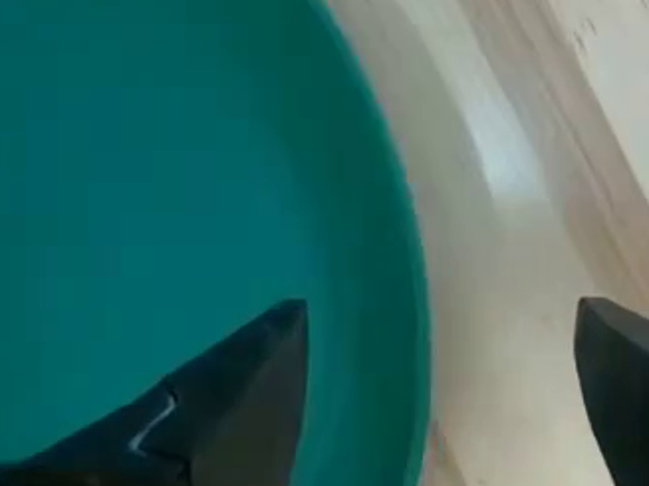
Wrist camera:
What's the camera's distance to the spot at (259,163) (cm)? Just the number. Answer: 17.3
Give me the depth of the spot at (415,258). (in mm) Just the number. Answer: 154
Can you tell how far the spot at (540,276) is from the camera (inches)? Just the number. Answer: 6.0
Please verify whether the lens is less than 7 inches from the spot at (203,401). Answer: yes
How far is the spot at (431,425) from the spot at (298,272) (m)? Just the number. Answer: 0.053
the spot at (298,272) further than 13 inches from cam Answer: no
